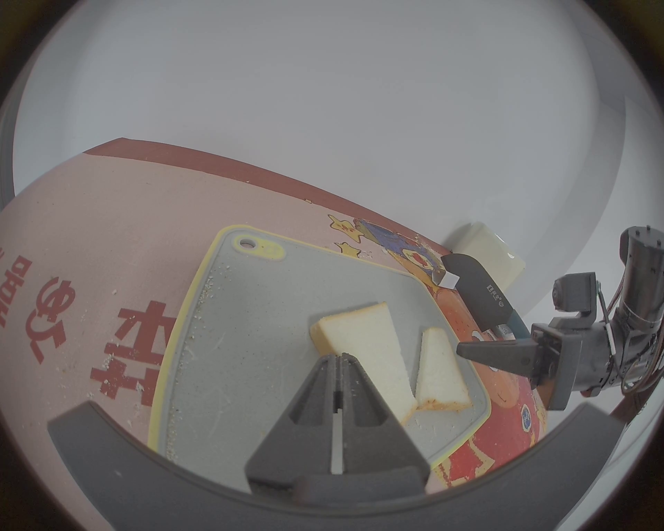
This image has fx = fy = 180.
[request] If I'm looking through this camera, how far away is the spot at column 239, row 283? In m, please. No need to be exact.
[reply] 0.11 m
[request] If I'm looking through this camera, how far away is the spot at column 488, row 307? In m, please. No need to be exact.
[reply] 0.22 m
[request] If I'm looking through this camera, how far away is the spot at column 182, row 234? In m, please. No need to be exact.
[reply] 0.12 m
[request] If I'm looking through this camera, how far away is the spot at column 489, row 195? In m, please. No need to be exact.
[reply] 0.48 m
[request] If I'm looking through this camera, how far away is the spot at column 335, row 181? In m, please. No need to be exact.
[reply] 0.37 m
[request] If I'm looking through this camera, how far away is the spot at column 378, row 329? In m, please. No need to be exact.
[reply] 0.12 m
